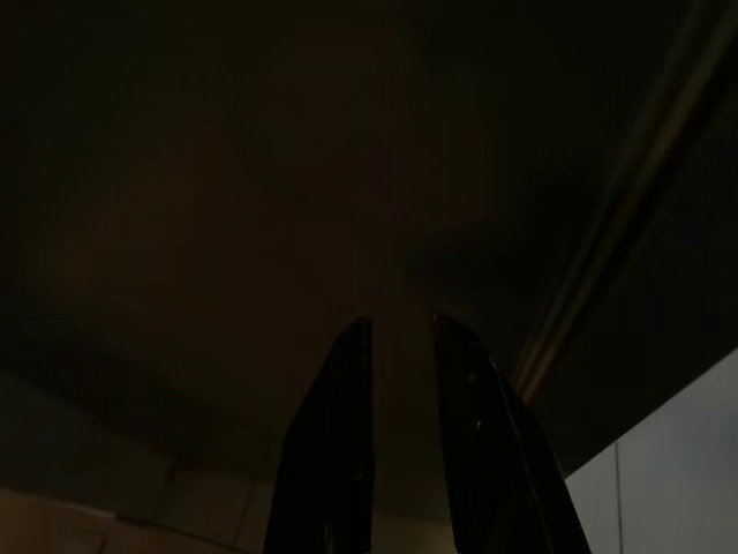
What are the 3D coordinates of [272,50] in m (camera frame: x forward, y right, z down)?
(0.076, -0.017, -0.037)

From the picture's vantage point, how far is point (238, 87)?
3.26 inches

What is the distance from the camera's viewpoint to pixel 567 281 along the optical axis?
0.379ft

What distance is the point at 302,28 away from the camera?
72 millimetres

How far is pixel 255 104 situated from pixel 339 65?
0.061ft

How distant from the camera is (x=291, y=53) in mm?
76

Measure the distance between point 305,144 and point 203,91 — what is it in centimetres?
2.0

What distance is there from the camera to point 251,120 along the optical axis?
8.8cm

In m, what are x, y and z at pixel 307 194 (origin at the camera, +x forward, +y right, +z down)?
(0.099, -0.015, -0.017)

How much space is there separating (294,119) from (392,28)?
25 mm

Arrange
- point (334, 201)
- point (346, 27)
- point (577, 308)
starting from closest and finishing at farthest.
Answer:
1. point (346, 27)
2. point (334, 201)
3. point (577, 308)

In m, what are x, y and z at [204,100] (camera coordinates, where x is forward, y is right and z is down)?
(0.086, -0.032, -0.032)

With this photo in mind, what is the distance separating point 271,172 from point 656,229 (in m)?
0.083

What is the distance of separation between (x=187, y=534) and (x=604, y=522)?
67.8cm

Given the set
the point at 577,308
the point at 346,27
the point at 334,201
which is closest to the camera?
the point at 346,27

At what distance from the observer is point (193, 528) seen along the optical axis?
2.640ft

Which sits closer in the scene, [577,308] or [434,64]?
[434,64]

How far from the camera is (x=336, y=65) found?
3.00 inches

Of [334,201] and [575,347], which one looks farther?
[575,347]

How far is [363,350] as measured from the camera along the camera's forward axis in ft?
0.297

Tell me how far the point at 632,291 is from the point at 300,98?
0.091m

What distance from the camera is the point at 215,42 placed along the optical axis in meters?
0.077

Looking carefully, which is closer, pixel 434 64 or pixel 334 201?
pixel 434 64
